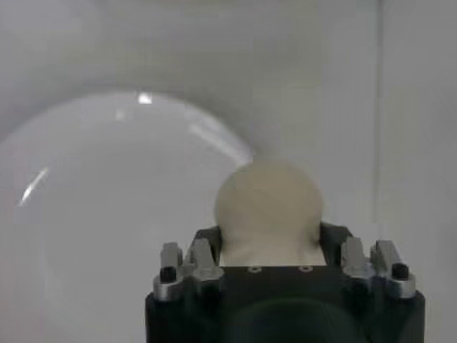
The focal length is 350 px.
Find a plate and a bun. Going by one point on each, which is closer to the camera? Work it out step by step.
Plate: pixel (72, 229), depth: about 35.4 cm
Bun: pixel (269, 206), depth: about 22.8 cm
Compare the depths: 22.8 < 35.4
Closer to the camera: bun
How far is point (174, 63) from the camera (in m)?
0.404
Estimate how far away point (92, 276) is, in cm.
36.0
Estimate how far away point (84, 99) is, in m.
0.343
